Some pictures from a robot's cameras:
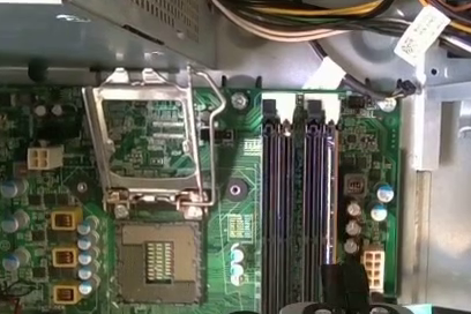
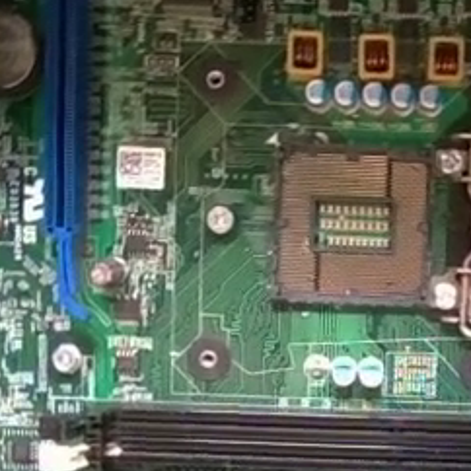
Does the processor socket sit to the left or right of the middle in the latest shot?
right
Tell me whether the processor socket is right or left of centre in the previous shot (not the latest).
left
